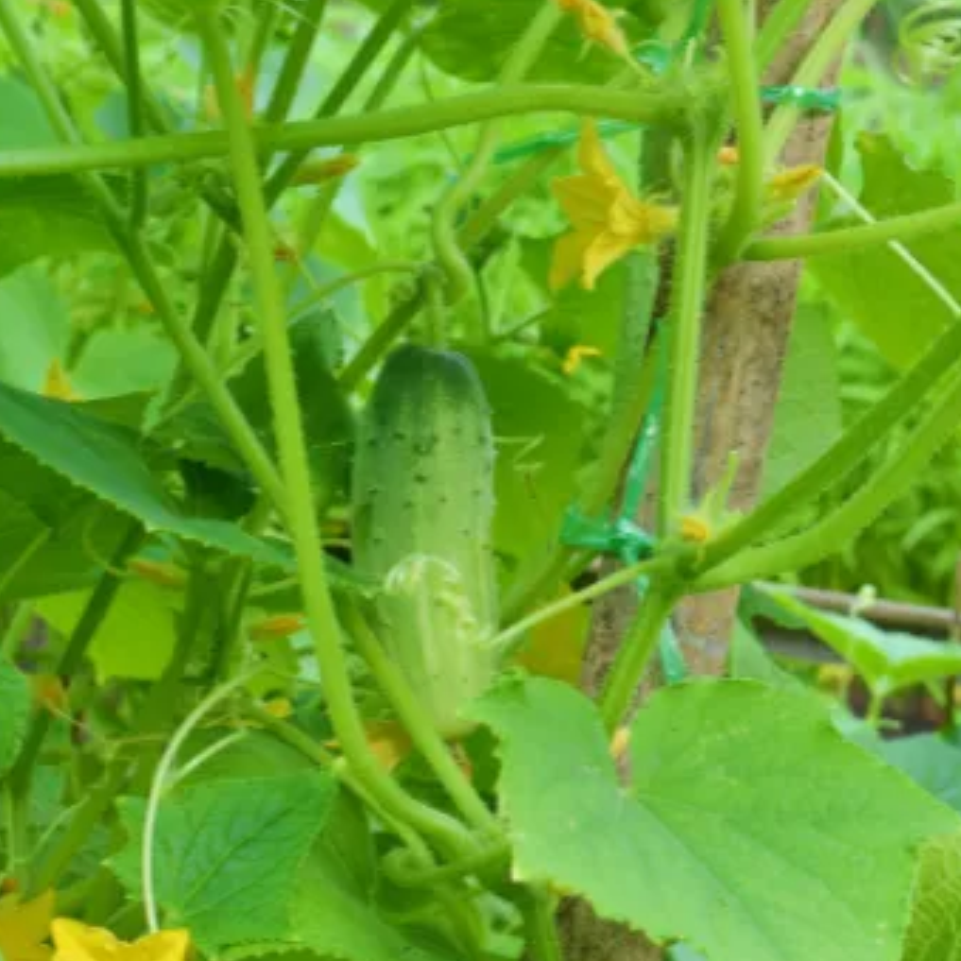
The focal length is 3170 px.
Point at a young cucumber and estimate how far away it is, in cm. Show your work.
Pixel: (429, 525)
Edges: (418, 347), (446, 735)
Span in the image = √((446 - 418)² + (735 - 347)²) = 389 px
Actual span ≈ 10.9 cm
Distance = focal length · actual span / span in the image = 3170 · 10.9 / 389 = 88.8 cm
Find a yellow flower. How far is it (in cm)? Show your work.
Pixel: (602, 216)
Edges: (591, 287), (596, 128)
Span in the image = √((596 - 591)² + (287 - 128)²) = 159 px
Actual span ≈ 4.3 cm
Distance = focal length · actual span / span in the image = 3170 · 4.3 / 159 = 85.7 cm
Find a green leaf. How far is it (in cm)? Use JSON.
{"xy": [69, 449], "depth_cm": 83.9}
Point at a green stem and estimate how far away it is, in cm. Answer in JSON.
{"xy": [262, 134], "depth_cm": 82.8}
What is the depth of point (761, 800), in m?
0.772
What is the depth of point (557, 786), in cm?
75.6
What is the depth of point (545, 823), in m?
0.741
